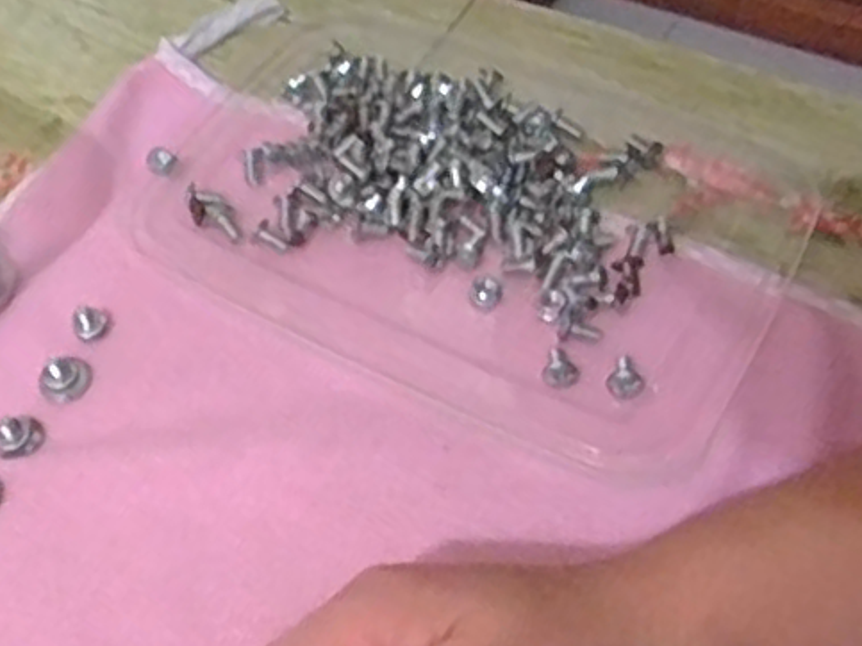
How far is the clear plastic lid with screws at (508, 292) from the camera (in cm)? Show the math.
Edges: (188, 143), (758, 358)
Physical size ≈ 23.8 cm
Size in pixels = √((758 - 188)² + (358 - 143)²) = 609 px
Focal length ≈ 1050 px
Depth = focal length · physical size / size in pixels = 1050 · 23.8 / 609 = 41.0 cm
